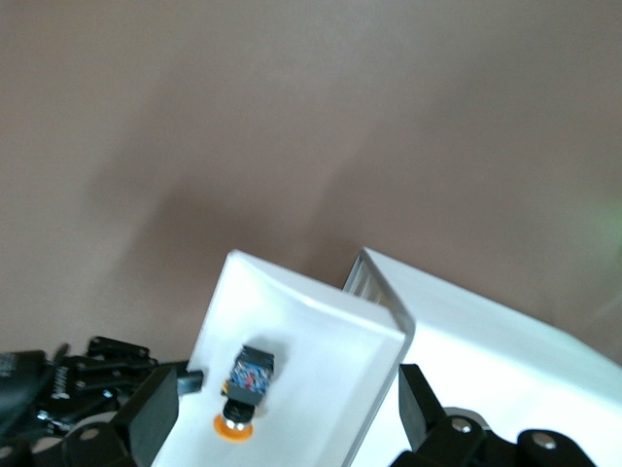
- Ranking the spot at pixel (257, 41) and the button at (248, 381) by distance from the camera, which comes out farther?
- the spot at pixel (257, 41)
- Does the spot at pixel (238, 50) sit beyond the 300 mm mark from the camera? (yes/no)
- yes
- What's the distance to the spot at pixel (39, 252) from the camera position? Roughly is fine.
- about 549 mm
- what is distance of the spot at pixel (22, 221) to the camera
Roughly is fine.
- about 538 mm
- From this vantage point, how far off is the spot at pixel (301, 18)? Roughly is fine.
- about 490 mm
